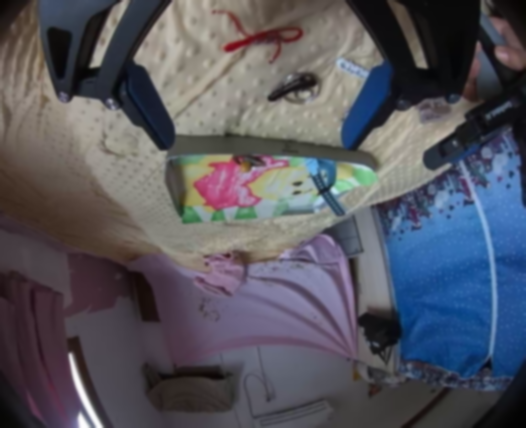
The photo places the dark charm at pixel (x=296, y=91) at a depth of 19.2 cm.
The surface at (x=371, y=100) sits 6.8 cm from the camera.
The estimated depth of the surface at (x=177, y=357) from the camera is 137.7 cm.
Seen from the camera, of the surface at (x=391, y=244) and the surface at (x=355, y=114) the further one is the surface at (x=391, y=244).
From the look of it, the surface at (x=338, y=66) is 16.2 cm from the camera.
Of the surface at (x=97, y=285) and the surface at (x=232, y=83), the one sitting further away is the surface at (x=97, y=285).
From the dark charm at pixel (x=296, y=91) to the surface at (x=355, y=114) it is 13.5 cm.
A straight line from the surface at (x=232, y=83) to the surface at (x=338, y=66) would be 11.1 cm long.
